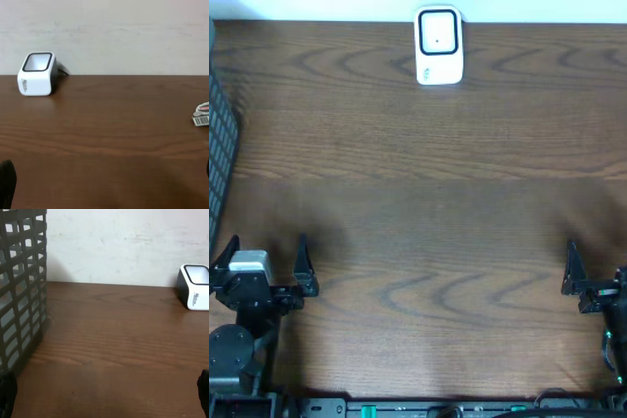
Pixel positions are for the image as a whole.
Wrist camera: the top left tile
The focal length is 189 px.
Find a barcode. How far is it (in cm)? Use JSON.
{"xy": [205, 120], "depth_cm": 35.8}
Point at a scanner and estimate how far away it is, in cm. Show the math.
Location: (37, 73)
Endpoints: (18, 73), (57, 73)
Span in the image = 57 - 18 = 39 px
Physical span ≈ 9.9 cm
Depth = focal length × physical span / span in the image = 189 × 9.9 / 39 = 48.0 cm
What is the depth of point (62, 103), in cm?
47.0
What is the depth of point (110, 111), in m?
0.433
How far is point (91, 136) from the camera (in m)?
0.364
